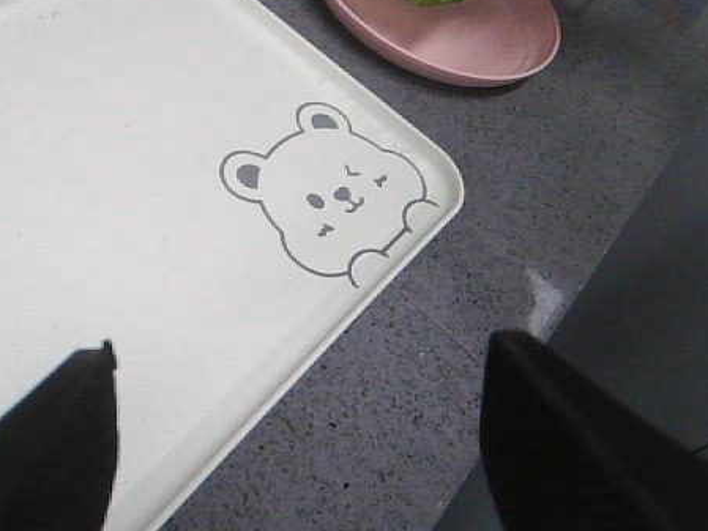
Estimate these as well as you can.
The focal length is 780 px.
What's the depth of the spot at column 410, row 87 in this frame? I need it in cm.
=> 51.0 cm
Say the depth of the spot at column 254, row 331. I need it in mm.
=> 361 mm
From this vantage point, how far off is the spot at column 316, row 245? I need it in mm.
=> 403 mm
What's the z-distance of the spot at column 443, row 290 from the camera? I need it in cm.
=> 42.4 cm
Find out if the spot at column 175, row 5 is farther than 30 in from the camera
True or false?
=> false
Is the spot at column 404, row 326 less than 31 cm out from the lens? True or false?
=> false
